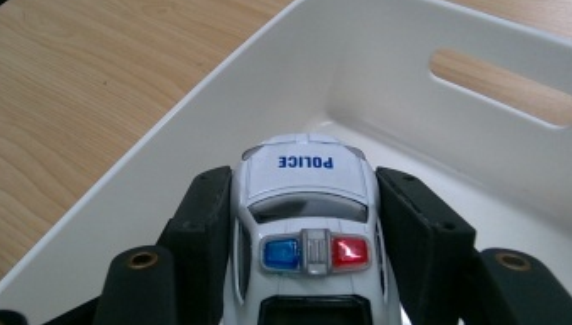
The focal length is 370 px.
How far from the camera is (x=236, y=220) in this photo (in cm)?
8.8

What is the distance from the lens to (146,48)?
30.9 cm

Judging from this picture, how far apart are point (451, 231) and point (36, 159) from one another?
28.2 centimetres

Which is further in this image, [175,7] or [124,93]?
[175,7]

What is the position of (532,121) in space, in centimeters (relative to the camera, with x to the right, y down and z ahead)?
(12.0, -2.0, 18.4)

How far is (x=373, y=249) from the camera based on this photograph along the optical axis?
3.24 inches

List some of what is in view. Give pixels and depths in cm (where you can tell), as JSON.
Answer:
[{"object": "slot handle", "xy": [506, 99]}, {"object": "white toy police car", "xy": [307, 253], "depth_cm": 7.6}, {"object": "white plastic bin", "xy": [168, 168], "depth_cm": 15.9}]

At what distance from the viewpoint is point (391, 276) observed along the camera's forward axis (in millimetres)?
87

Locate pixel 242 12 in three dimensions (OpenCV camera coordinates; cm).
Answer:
(-3.8, -13.0, 32.2)

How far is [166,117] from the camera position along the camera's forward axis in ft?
0.49

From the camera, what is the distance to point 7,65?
1.020 ft

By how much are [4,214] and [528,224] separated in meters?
0.33

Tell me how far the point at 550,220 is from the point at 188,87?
25.1 centimetres

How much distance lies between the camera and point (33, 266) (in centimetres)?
12.3

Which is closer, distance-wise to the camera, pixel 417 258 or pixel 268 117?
pixel 417 258

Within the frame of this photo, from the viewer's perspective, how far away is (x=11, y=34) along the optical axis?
0.33 m

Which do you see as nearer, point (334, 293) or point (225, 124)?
point (334, 293)

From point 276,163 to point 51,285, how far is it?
4.10 inches
